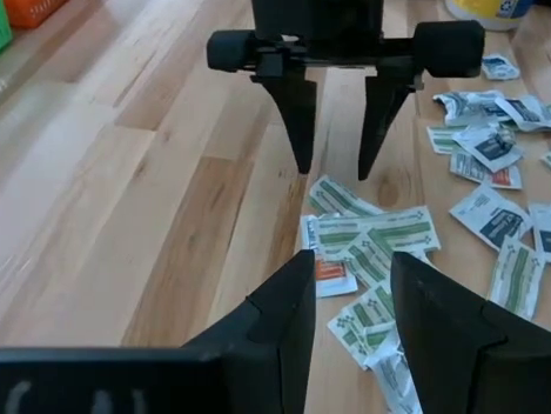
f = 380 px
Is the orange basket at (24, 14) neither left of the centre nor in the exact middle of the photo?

No.

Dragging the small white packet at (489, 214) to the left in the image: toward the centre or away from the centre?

Toward the centre.

